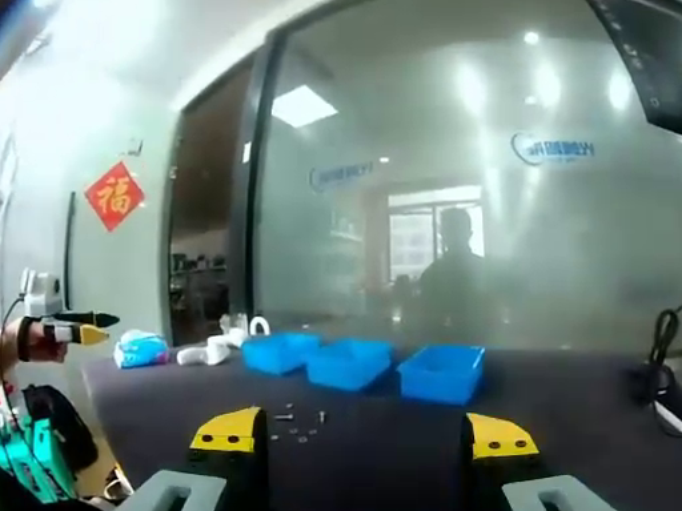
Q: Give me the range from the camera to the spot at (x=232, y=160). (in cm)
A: approx. 129.2 centimetres
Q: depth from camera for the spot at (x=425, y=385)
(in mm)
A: approx. 377 millimetres
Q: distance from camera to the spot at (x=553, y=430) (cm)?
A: approx. 21.5 centimetres
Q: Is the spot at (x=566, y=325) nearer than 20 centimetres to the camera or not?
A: no
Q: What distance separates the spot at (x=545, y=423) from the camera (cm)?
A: approx. 23.5 centimetres
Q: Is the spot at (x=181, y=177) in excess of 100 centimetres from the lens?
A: yes
